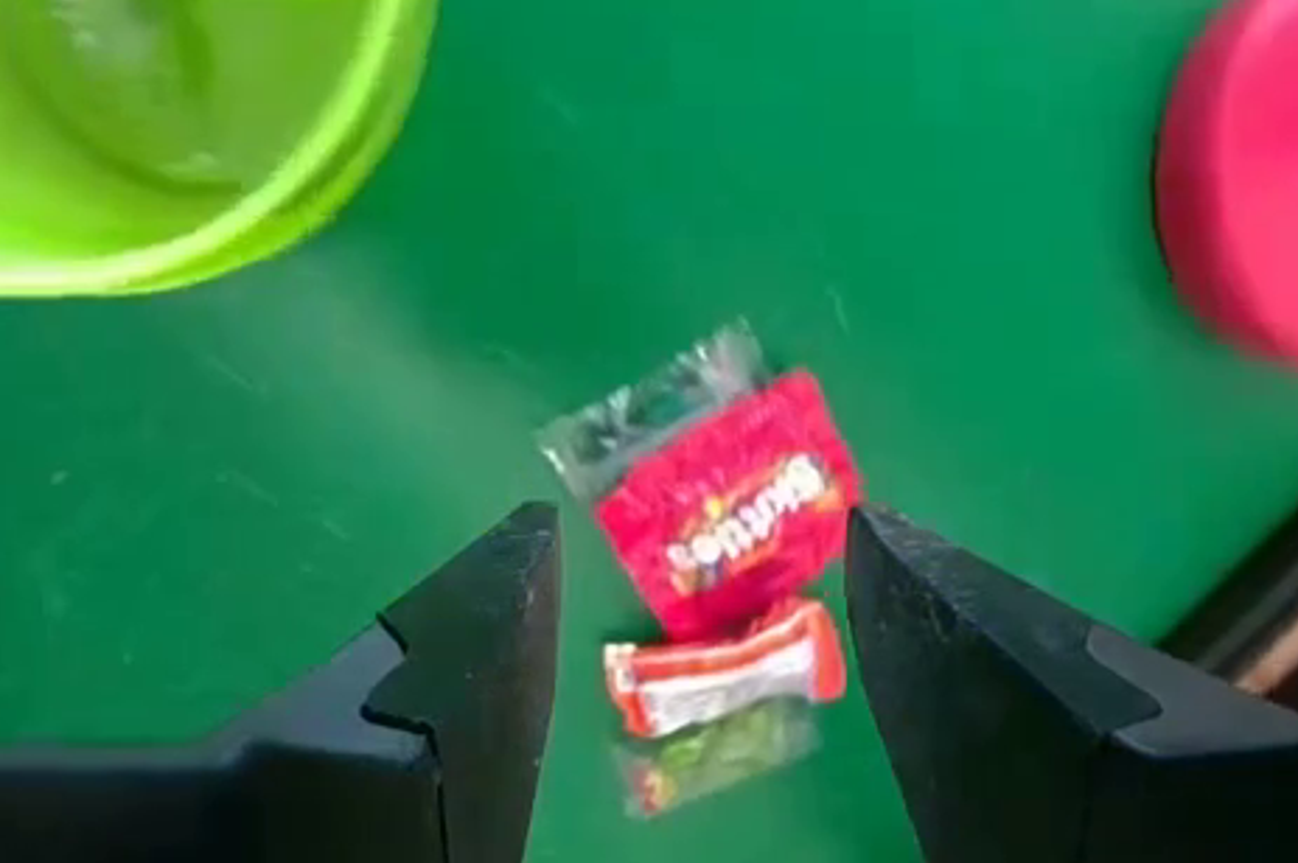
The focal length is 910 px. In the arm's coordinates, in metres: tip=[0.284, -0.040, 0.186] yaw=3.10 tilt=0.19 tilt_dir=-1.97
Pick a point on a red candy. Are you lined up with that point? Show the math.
Red candy: pixel (724, 511)
Where the gripper would land: (634, 349)
Gap right in the image: about 0.029 m
Gap up in the image: about -0.053 m
Image right, in the arm's axes = (cos(yaw), sin(yaw)) = (cos(3.10), sin(3.10)) = (-0.999, 0.042)
Image up, in the arm's axes = (-sin(yaw), cos(yaw)) = (-0.042, -0.999)
Move = gap right * image right + gap up * image up = 0.029 * (-0.999, 0.042) + (-0.053) * (-0.042, -0.999) = (-0.027, 0.054) m
New position = tip + move = (0.284, -0.040) + (-0.027, 0.054) = (0.257, 0.014) m
Distance to move = sqrt((-0.027)^2 + 0.054^2) = 0.060 m
Lined up (within 0.02 m)? 0.060 >= 0.02, so no
